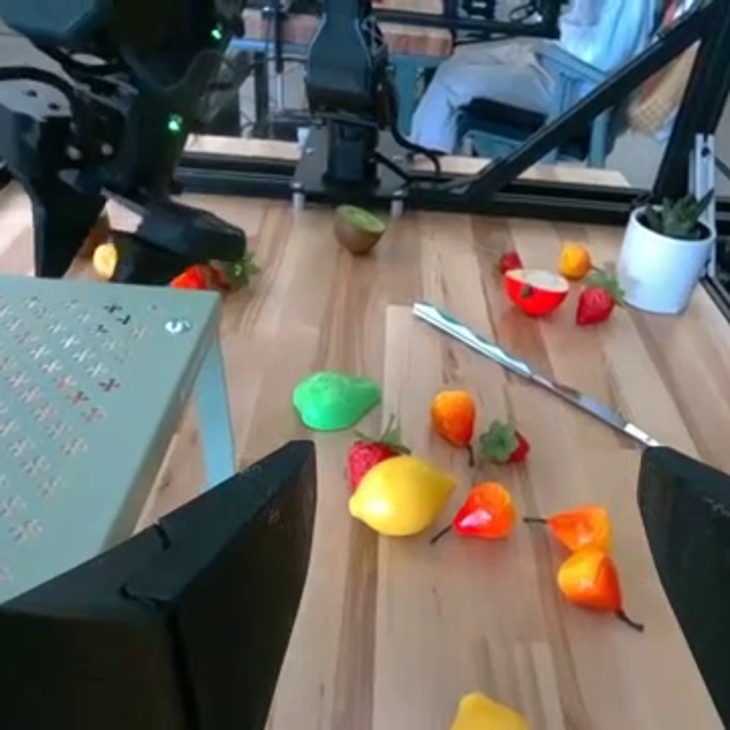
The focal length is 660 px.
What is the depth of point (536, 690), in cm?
31.1
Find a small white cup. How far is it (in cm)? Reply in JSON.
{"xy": [664, 262], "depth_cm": 57.5}
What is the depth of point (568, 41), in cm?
167.7
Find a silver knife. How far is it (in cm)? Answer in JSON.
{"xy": [424, 313], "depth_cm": 55.2}
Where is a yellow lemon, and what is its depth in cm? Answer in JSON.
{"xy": [406, 487], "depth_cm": 35.9}
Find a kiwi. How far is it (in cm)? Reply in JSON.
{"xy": [357, 226], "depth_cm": 62.1}
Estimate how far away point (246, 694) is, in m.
0.077
